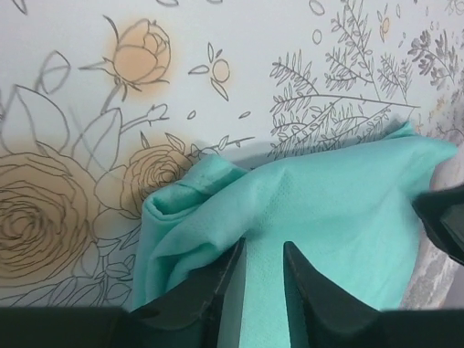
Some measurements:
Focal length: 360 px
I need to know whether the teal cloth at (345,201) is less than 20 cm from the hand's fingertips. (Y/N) Y
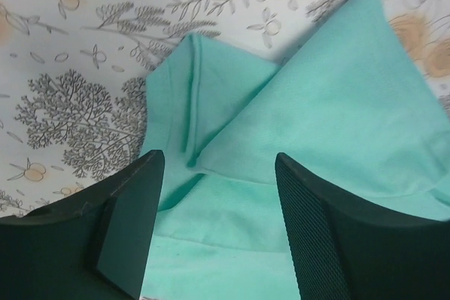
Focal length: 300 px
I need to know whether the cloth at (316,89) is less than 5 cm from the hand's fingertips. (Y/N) N
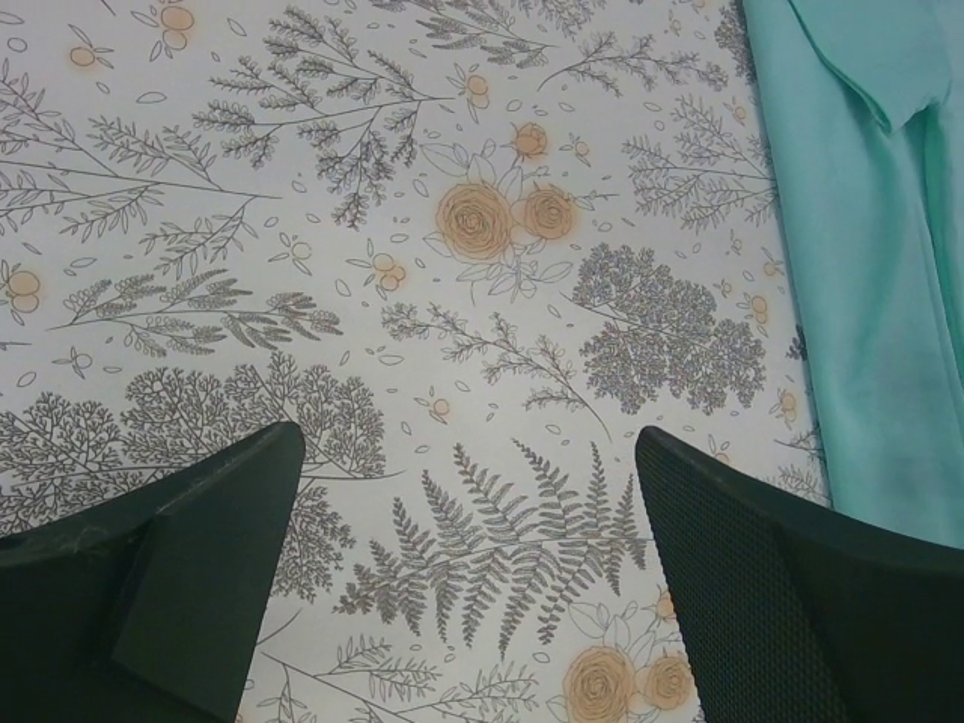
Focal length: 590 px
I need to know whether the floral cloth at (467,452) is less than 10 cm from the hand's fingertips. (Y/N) N
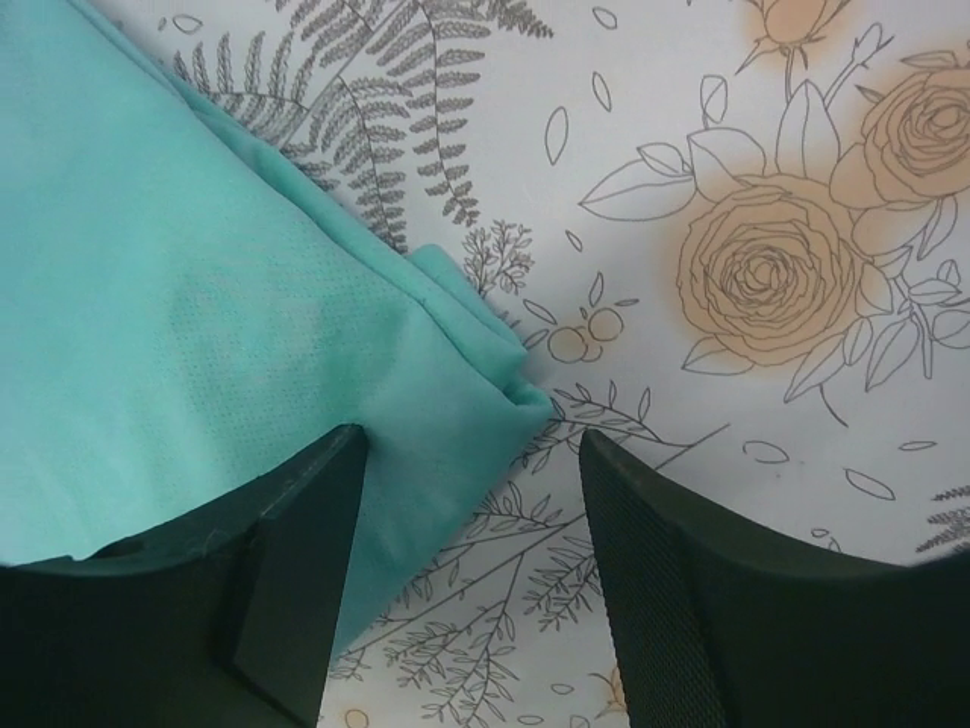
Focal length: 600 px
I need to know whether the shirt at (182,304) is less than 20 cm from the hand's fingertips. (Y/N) Y
